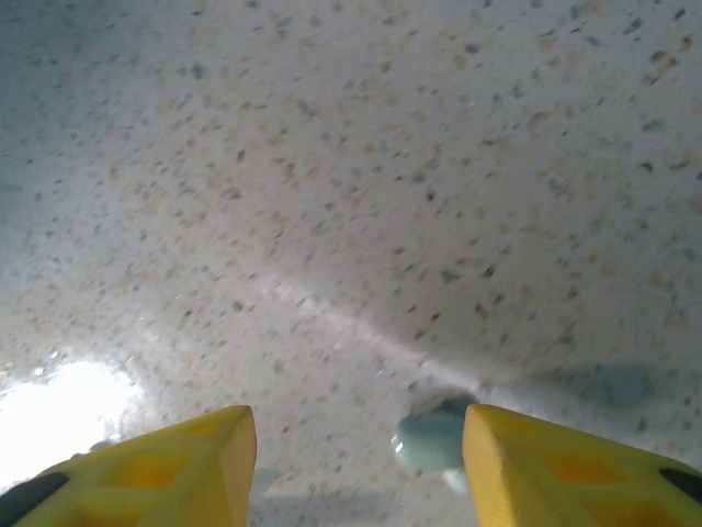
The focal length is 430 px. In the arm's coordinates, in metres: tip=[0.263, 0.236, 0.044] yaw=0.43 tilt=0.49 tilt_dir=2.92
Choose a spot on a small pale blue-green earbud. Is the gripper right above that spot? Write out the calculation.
Small pale blue-green earbud: at (430, 445)
Going straight down, the gripper lands at: (402, 370)
Gap right in the picture ~ 0.008 m
Gap up in the picture ~ -0.023 m
Picture right, in the arm's axes = (cos(yaw), sin(yaw)) = (cos(0.43), sin(0.43)) = (0.909, 0.417)
Picture up, in the arm's axes = (-sin(yaw), cos(yaw)) = (-0.417, 0.909)
Move = gap right * picture right + gap up * picture up = 0.008 * (0.909, 0.417) + (-0.023) * (-0.417, 0.909) = (0.017, -0.018) m
Goal = tip + move = (0.263, 0.236) + (0.017, -0.018) = (0.280, 0.218) m
Length of the move = sqrt(0.017**2 + (-0.018)**2) = 0.025 m
Lined up (within 0.02 m)? 0.025 >= 0.02, so no
